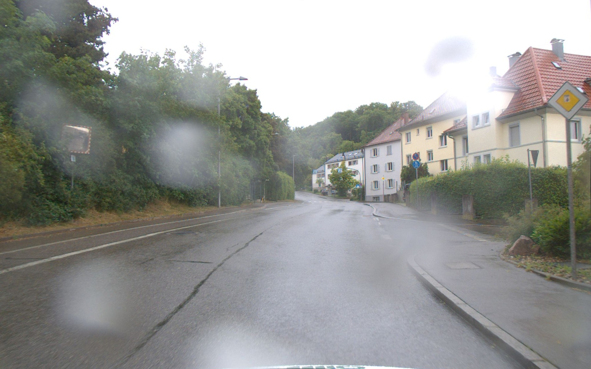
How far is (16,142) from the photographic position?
13548mm

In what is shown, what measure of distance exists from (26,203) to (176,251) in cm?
637

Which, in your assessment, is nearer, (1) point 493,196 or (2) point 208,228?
(2) point 208,228

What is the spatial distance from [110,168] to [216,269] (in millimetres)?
13623

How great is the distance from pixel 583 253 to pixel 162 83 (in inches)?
667

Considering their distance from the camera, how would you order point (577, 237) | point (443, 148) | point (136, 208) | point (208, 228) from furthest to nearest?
point (443, 148) → point (136, 208) → point (208, 228) → point (577, 237)

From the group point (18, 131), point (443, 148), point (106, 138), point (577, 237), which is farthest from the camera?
point (443, 148)

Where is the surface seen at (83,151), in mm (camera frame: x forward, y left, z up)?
(17195, 7501, 1004)

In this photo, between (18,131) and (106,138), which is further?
(106,138)

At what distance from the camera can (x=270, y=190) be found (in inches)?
2582

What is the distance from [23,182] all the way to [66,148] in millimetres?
2655

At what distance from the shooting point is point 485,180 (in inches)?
897

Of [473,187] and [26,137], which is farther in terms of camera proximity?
[473,187]

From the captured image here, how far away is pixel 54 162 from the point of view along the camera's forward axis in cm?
1534

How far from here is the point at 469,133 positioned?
35.2 m

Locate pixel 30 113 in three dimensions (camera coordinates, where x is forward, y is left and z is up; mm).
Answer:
(15983, 8662, 2071)

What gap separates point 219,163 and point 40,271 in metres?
23.8

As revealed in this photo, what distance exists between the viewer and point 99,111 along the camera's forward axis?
66.2 feet

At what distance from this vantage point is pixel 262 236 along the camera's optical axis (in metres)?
14.8

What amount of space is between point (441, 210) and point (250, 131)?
2236cm

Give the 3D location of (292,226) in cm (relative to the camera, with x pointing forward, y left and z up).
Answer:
(1861, 28, -160)

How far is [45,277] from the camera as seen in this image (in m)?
7.99

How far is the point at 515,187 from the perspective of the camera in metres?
22.0
